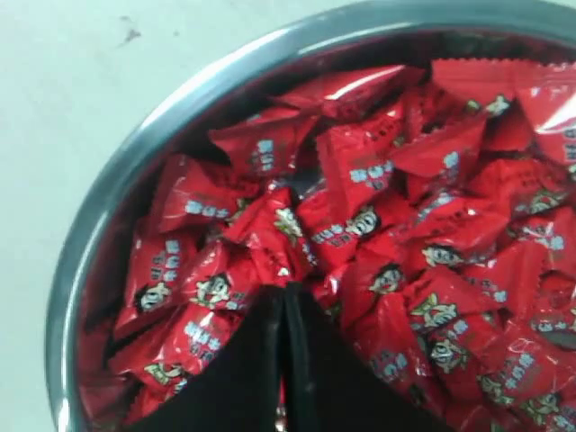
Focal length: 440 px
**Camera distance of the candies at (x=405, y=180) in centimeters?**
About 13.9 cm

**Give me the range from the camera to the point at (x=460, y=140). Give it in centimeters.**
About 12.4 cm

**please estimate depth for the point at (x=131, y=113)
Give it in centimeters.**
About 15.3 cm

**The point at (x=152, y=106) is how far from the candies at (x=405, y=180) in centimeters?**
About 8.8 cm

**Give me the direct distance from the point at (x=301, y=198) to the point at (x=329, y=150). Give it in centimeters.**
About 2.8 cm

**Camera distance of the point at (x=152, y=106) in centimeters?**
About 15.2 cm

